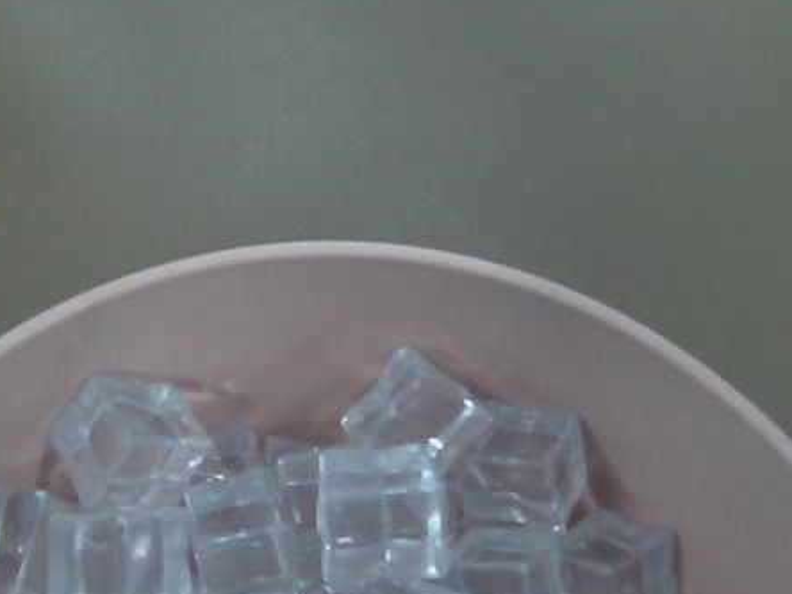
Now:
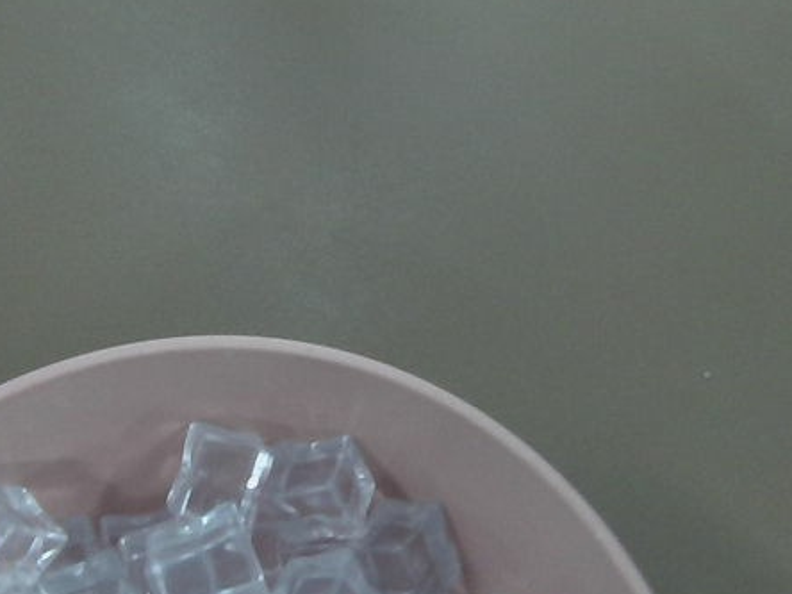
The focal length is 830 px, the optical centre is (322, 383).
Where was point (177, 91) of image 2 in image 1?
[312, 2]
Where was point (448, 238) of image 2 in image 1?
[618, 156]
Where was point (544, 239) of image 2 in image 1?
[730, 158]
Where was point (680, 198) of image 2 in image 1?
out of view
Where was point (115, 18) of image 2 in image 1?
out of view
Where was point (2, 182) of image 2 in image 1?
[129, 99]
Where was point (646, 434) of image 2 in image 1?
out of view
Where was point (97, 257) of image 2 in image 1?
[230, 177]
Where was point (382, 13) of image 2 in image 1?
out of view
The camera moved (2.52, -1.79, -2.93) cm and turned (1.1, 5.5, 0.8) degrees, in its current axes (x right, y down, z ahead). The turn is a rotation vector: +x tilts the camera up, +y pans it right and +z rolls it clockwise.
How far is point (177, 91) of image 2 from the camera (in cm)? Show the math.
In image 1: (312, 2)
Lens distortion: small
Corrected for the turn = (312, 2) rotated by (-1.1, -5.5, -0.8) degrees = (227, 20)
Disparity in y = 20 - 91 = -71 px
Pixels from centre = 20 - 383 = -363 px
Depth = (focal length * move down - pixels from centre * move ahead) / disparity = (830 * (-1.79) - (-363) * (-2.93)) / (-71) = (-1485.7 - 1063.59) / (-71) = -2549.29 / (-71) = 35.9 cm
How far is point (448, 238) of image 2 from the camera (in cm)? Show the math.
In image 1: (618, 156)
Lens distortion: small
Corrected for the turn = (618, 156) rotated by (-1.1, -5.5, -0.8) degrees = (527, 176)
Disparity in x = 527 - 448 = 79 px
Pixels from centre = 527 - 322 = 205 px
Depth = (focal length * move right - pixels from centre * move ahead) / disparity = (830 * 2.52 - 205 * (-2.93)) / 79 = (2091.6 - (-600.65)) / 79 = 2692.25 / 79 = 34.1 cm
